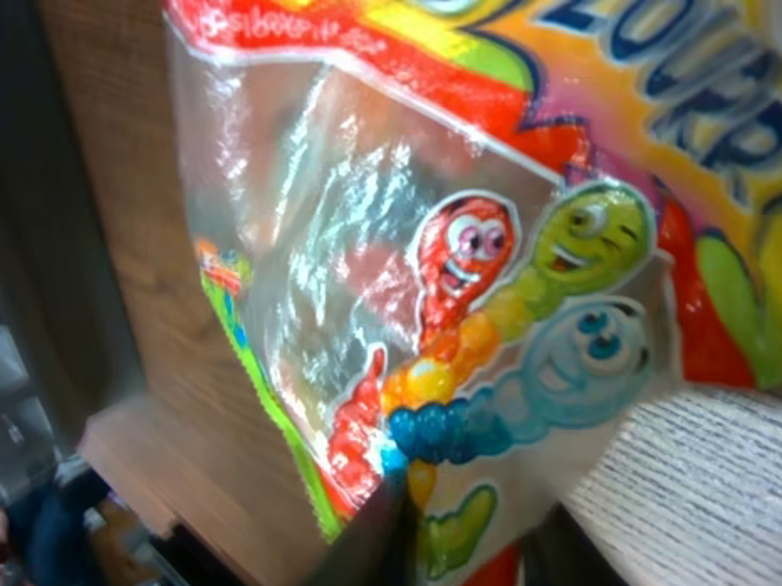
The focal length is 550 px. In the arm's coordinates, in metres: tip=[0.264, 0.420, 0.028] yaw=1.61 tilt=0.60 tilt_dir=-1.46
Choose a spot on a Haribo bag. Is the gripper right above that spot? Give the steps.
Haribo bag: pixel (556, 207)
Going straight down, the gripper lands at: (557, 394)
Error right in the picture ≈ 0.008 m
Error up in the picture ≈ 0.052 m
Picture right, in the arm's axes = (cos(yaw), sin(yaw)) = (cos(1.61), sin(1.61)) = (-0.039, 0.999)
Picture up, in the arm's axes = (-sin(yaw), cos(yaw)) = (-0.999, -0.039)
Move = error right × picture right + error up × picture up = 0.008 × (-0.039, 0.999) + 0.052 × (-0.999, -0.039) = (-0.052, 0.006) m
Target = tip + move = (0.264, 0.420) + (-0.052, 0.006) = (0.212, 0.426) m
Length of the move = √((-0.052)² + 0.006²) = 0.052 m
Lined up (within 0.02 m)? 0.052 ≥ 0.02, so no
